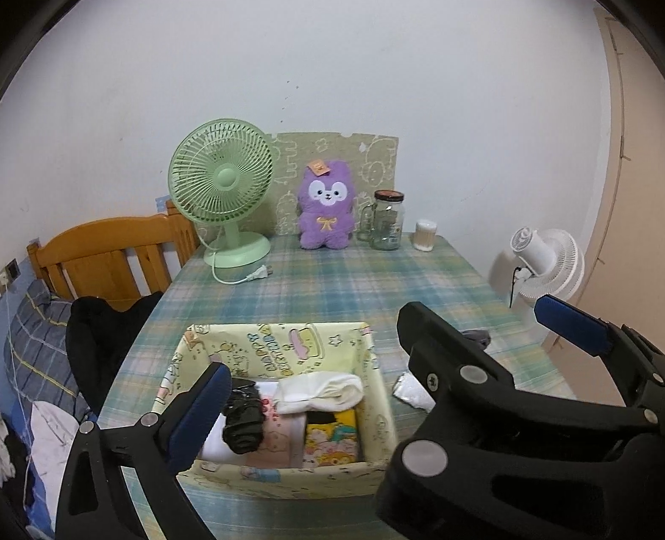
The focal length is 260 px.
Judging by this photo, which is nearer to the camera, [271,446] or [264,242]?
[271,446]

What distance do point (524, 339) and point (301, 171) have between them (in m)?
0.630

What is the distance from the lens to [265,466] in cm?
19.6

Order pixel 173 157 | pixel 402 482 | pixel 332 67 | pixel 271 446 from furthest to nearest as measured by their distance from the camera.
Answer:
pixel 332 67 > pixel 173 157 > pixel 271 446 > pixel 402 482

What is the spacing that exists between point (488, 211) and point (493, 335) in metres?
0.531

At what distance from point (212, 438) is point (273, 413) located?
7.7 cm

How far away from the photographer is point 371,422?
189 mm

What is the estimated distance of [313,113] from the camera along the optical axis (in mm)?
568

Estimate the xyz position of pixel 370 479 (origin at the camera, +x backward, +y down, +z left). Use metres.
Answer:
(-0.136, 0.143, -0.026)

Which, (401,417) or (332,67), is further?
(332,67)

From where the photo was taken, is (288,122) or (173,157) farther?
(288,122)

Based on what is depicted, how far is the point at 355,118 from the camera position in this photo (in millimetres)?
584

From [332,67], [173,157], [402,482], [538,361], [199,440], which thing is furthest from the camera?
[332,67]

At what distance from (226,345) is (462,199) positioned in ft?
2.453

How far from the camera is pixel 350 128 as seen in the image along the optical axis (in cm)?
59.7

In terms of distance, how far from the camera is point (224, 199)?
17.78 inches

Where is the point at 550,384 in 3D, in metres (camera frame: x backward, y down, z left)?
(-0.266, 0.168, -0.336)

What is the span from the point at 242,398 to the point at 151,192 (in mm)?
669

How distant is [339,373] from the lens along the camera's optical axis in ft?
0.783

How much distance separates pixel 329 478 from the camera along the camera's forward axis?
0.128 meters

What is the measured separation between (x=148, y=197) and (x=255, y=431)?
0.720 meters

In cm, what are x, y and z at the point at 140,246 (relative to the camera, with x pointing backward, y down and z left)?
(-64.3, -8.5, 59.2)

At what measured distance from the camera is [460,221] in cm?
74.7
